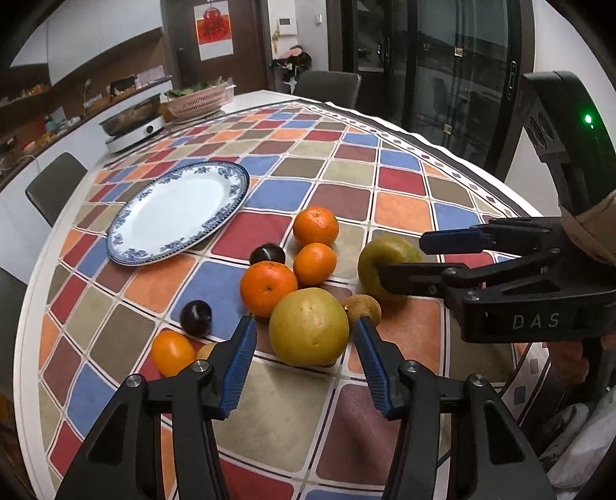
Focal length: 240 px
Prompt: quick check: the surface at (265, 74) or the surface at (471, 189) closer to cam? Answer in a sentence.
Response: Measured from the camera, the closer of the surface at (265, 74) and the surface at (471, 189) is the surface at (471, 189).

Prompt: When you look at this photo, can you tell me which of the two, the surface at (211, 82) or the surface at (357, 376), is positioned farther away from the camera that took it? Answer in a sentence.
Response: Of the pair the surface at (211, 82) and the surface at (357, 376), the one farther out is the surface at (211, 82).

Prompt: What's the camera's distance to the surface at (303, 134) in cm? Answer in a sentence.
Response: The z-distance from the camera to the surface at (303, 134) is 43.5 cm.

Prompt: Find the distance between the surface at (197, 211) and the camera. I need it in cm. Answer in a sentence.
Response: The depth of the surface at (197, 211) is 27.0 cm.

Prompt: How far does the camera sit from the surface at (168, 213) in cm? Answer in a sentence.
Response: The estimated depth of the surface at (168, 213) from the camera is 27.3 cm.

